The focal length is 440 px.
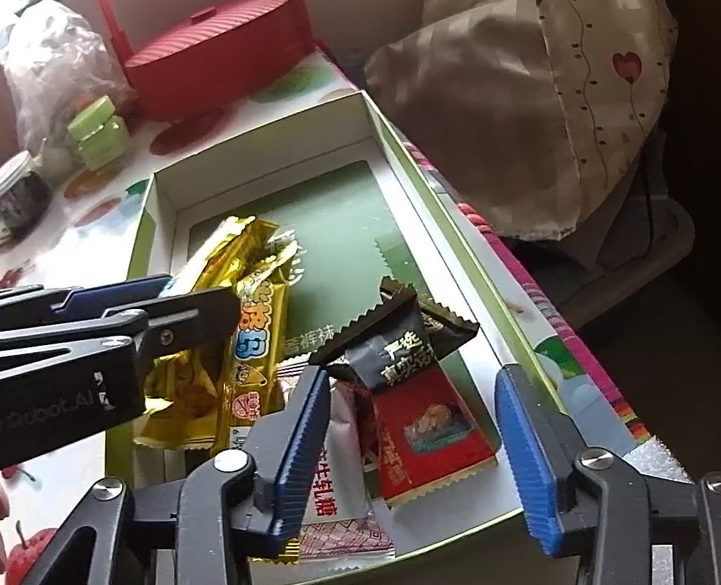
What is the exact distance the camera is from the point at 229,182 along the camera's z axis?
0.877 feet

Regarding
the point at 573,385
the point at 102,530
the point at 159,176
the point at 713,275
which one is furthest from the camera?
the point at 713,275

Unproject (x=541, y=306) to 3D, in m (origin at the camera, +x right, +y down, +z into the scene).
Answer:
(0.075, 0.007, 0.170)

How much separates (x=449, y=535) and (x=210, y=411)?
97 mm

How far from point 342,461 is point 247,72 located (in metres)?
0.387

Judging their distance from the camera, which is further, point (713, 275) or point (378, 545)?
point (713, 275)

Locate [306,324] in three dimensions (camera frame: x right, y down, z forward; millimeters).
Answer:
(-24, 14, 186)

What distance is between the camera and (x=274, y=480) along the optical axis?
76mm

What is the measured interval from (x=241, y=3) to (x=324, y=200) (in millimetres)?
350

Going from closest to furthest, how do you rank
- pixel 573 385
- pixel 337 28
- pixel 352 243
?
pixel 573 385, pixel 352 243, pixel 337 28

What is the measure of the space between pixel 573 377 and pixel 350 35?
62.0 cm

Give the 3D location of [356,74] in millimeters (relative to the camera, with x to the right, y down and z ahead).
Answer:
(-12, -335, 611)

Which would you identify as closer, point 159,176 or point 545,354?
point 545,354

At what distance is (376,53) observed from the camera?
592 millimetres

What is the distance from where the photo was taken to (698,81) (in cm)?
48.3

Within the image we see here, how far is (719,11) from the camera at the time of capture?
1.199ft

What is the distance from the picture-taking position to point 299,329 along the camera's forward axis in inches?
7.28

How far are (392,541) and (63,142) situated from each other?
497mm

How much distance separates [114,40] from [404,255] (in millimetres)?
461

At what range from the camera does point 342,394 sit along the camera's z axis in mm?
136

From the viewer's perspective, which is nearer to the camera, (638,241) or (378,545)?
(378,545)

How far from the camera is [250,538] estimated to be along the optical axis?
0.066 m

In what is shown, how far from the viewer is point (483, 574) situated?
10.8 centimetres
